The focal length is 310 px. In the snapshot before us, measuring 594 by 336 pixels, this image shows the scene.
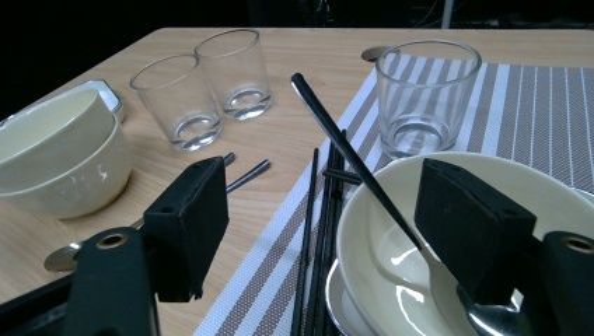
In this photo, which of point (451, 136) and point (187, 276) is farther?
point (451, 136)

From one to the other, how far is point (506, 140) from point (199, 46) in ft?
1.067

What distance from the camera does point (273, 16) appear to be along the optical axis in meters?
1.439

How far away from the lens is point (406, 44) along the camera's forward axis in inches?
9.89

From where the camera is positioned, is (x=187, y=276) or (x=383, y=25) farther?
(x=383, y=25)

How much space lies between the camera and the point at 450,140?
249 millimetres

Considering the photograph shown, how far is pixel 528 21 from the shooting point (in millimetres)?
1671

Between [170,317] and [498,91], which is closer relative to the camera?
[170,317]

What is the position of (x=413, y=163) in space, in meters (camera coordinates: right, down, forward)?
(0.070, -0.003, 0.181)

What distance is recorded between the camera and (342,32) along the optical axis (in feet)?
1.639

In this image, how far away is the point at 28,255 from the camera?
28.0 centimetres

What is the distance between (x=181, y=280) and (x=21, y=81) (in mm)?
935

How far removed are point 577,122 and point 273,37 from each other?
17.43 inches

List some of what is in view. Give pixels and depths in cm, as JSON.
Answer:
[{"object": "cream bowl", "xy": [383, 237], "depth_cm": 19.4}]

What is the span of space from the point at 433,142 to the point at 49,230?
1.203 ft

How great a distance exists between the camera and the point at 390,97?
0.226m

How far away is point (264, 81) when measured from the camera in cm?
35.7

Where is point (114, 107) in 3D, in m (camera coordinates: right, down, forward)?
(-0.271, -0.091, 0.451)
